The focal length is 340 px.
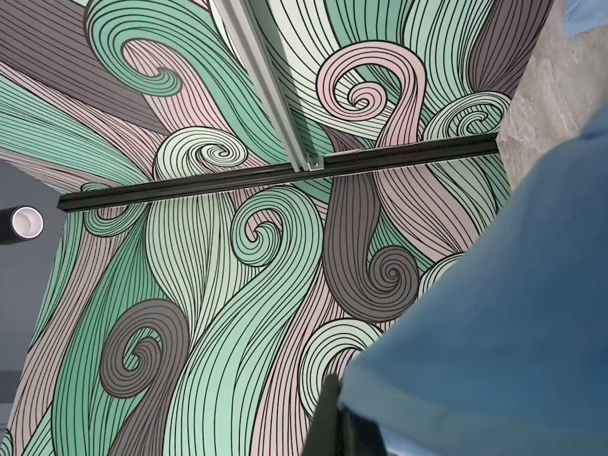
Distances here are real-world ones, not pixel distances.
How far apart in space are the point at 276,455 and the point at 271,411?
0.059m

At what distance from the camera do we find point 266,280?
2.253 ft

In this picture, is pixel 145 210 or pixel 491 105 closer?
pixel 491 105

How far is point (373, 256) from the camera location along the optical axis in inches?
25.52

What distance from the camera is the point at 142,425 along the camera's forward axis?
65.1cm

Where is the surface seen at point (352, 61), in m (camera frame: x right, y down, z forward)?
(0.076, -0.236, 0.493)

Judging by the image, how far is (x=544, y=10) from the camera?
1.309 feet

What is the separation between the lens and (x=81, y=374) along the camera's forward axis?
0.711 m

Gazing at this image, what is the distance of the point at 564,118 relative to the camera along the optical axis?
1.246ft

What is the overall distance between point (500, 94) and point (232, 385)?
66.5cm

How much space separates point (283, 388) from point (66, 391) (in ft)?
1.354

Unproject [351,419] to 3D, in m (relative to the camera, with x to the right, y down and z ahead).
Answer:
(0.011, 0.040, 0.080)

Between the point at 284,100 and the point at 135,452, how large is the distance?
0.603m

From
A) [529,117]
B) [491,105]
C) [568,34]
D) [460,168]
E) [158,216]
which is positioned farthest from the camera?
[158,216]

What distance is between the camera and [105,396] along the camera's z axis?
26.98 inches

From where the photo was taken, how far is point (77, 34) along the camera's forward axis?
0.462 m

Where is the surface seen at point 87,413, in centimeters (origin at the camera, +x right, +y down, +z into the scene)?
(-37.7, 30.3, 68.3)

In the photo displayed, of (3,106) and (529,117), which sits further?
(3,106)

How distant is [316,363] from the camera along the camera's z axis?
61.2 cm

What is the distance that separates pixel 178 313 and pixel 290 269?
0.756 ft

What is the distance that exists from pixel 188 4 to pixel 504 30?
42.1 cm

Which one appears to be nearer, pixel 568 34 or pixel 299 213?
pixel 568 34

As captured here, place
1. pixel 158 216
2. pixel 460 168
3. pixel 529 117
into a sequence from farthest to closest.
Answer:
pixel 158 216, pixel 460 168, pixel 529 117
